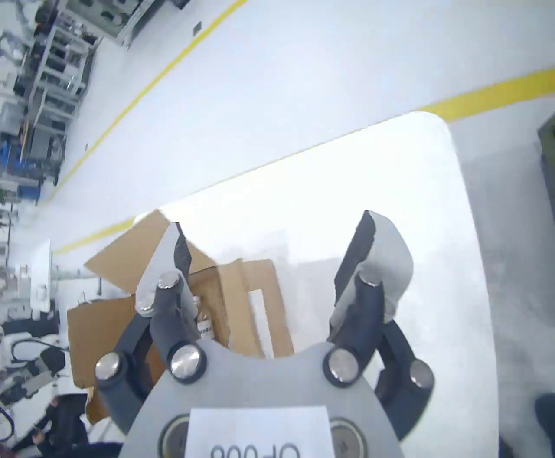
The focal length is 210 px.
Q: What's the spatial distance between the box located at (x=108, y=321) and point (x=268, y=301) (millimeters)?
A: 343 mm
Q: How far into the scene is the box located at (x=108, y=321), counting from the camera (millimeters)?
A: 424 mm
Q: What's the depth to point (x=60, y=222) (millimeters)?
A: 3495 mm
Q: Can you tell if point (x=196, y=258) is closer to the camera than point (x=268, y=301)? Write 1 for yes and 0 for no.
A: 1
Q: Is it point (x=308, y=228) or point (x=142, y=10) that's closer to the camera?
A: point (x=308, y=228)
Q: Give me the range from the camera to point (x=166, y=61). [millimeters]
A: 1993 mm
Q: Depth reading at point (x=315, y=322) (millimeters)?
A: 387 mm
